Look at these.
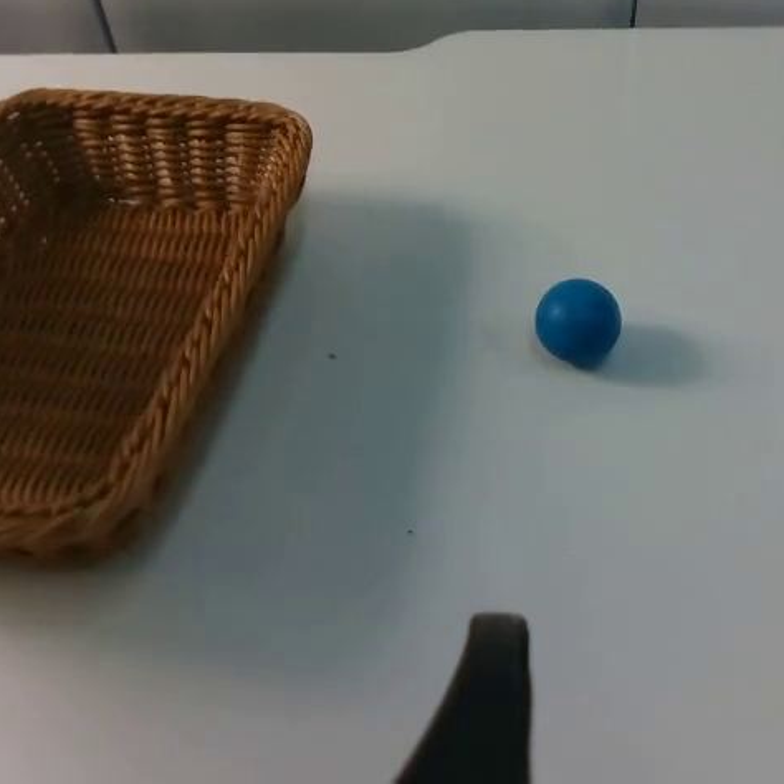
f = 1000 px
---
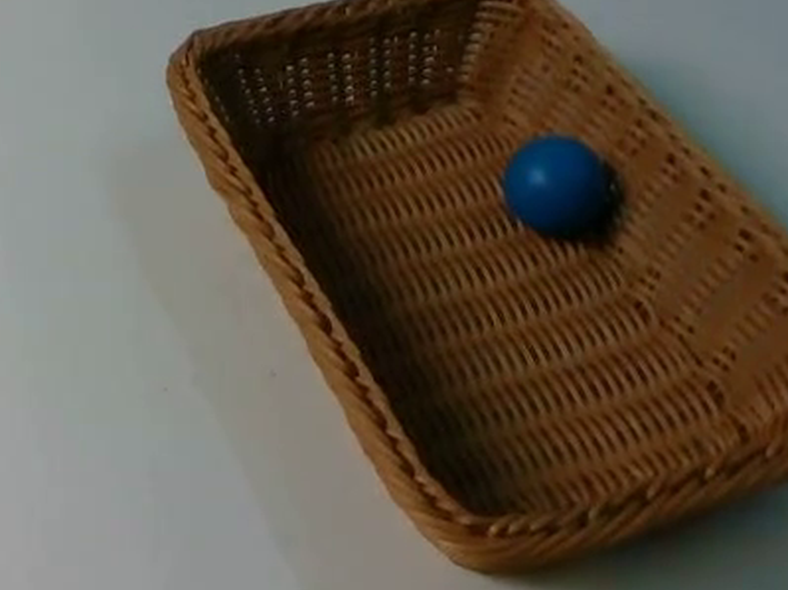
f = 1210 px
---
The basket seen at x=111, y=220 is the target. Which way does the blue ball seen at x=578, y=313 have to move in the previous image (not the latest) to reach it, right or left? left
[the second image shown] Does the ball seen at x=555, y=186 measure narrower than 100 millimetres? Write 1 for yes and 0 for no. 1
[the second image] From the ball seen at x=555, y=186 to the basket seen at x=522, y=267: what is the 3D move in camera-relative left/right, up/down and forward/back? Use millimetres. left 12 millimetres / down 35 millimetres / forward 12 millimetres
